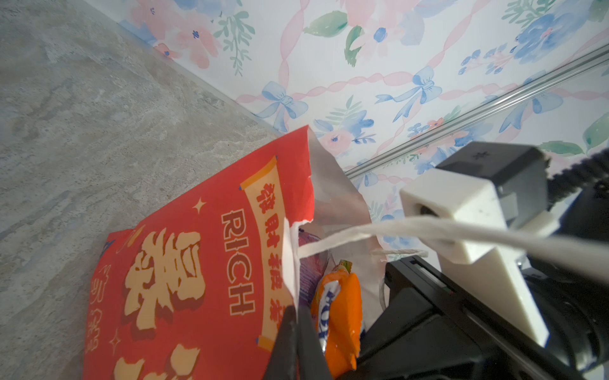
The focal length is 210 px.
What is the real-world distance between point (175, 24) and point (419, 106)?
681 millimetres

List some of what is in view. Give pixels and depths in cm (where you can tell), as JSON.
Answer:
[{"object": "orange snack packet", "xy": [343, 313], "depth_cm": 11.6}, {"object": "white string handle", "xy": [428, 230]}]

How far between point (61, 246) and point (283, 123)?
53.7 cm

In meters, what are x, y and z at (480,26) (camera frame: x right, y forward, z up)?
(0.415, 0.490, 0.365)

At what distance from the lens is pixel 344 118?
2.234ft

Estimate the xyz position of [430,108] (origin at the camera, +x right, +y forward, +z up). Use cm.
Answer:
(43.4, 70.6, 27.0)

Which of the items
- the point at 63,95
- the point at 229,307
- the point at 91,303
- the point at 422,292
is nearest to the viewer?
the point at 229,307

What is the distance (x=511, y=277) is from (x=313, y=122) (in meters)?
0.63

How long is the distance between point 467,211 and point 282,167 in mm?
76

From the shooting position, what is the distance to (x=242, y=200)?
11.0 cm

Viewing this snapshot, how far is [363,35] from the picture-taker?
46.3cm

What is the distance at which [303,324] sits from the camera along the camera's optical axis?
8.0 cm

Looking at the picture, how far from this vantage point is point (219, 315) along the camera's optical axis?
0.10 meters

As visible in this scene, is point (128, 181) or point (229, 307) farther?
point (128, 181)

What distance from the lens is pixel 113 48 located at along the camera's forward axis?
328 millimetres

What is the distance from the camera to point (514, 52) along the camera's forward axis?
0.56 m

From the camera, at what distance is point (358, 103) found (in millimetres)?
633
